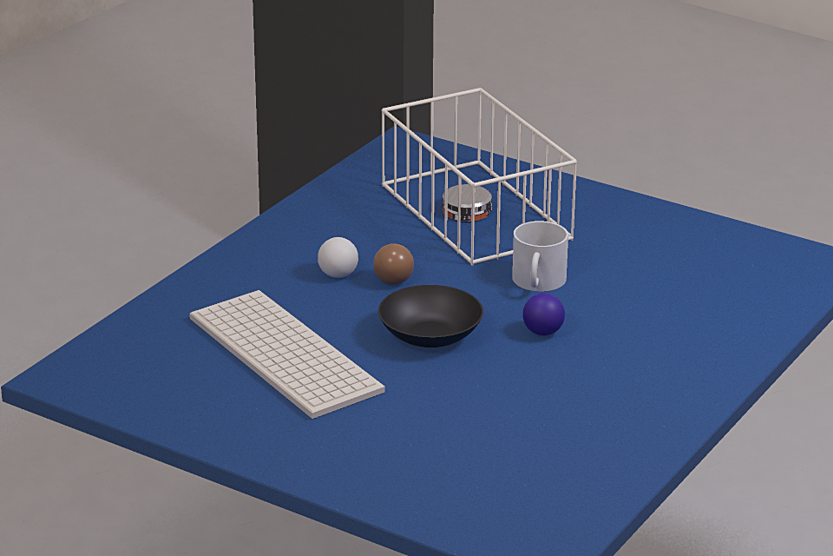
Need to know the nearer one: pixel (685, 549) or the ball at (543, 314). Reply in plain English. That would be the ball at (543, 314).
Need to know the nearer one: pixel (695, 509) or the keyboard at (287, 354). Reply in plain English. That would be the keyboard at (287, 354).
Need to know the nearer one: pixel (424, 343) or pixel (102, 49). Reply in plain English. That would be pixel (424, 343).
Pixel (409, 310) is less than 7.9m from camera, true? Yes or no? yes
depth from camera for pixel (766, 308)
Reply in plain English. The camera is 3.55m from pixel (766, 308).
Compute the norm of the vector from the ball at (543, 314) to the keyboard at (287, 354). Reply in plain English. It comes to 0.40m.
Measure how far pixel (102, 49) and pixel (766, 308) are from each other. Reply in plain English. I get 3.22m.
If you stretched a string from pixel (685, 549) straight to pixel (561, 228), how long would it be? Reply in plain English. About 0.90m.
